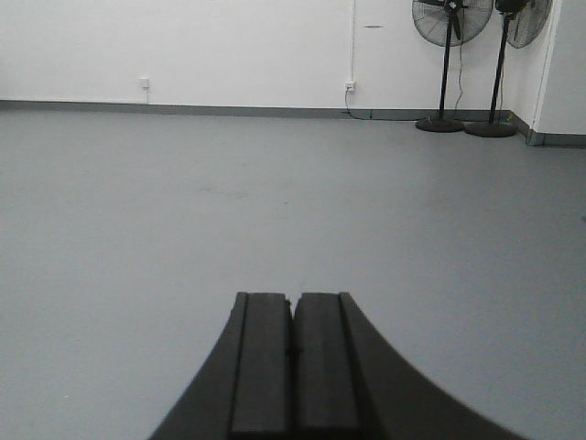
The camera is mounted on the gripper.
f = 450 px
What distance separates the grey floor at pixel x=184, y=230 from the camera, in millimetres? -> roughly 2161 millimetres
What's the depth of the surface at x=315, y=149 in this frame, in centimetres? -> roughly 330.9 centimetres
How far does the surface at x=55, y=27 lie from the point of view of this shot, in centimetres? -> roughly 447.3 centimetres
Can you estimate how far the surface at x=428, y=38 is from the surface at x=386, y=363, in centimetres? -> roughly 405.4 centimetres
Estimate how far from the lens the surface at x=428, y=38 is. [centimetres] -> roughly 374.2 centimetres
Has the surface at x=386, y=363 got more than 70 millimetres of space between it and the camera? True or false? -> true
